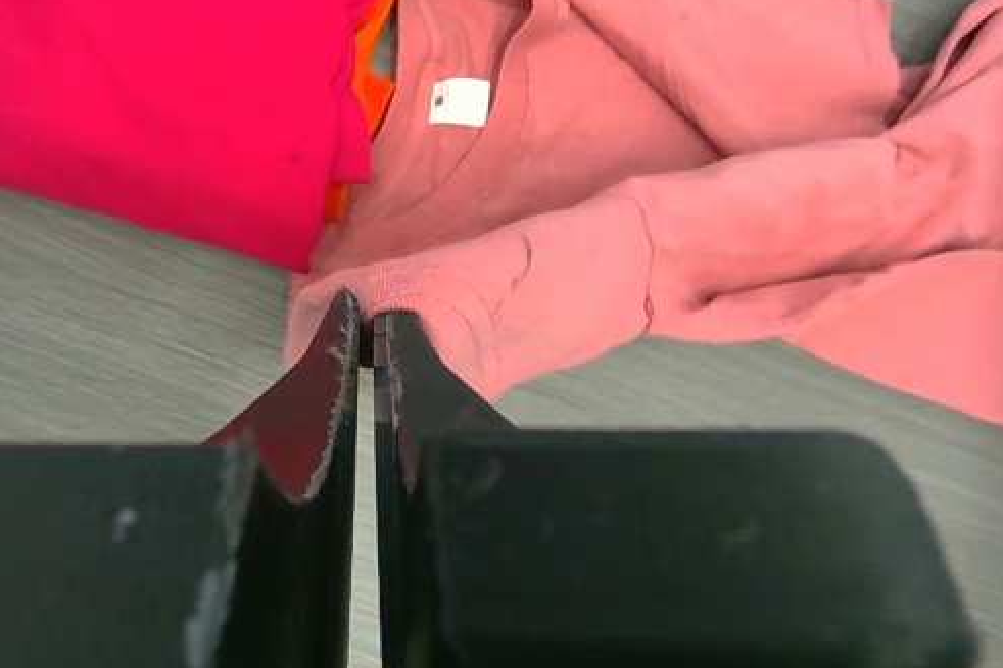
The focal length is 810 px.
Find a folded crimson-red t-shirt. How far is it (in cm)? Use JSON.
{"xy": [115, 3], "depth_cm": 35.8}
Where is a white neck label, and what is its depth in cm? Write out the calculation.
Location: (462, 99)
Endpoints: (431, 98), (486, 103)
Apparent size = sqrt((486 - 431)^2 + (103 - 98)^2) = 55 px
Physical size: about 3.0 cm
Distance from the camera = focal length * physical size / apparent size = 810 * 3.0 / 55 = 44.2 cm
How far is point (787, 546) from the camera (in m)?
0.032
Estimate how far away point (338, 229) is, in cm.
40.0
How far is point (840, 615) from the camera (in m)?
0.030
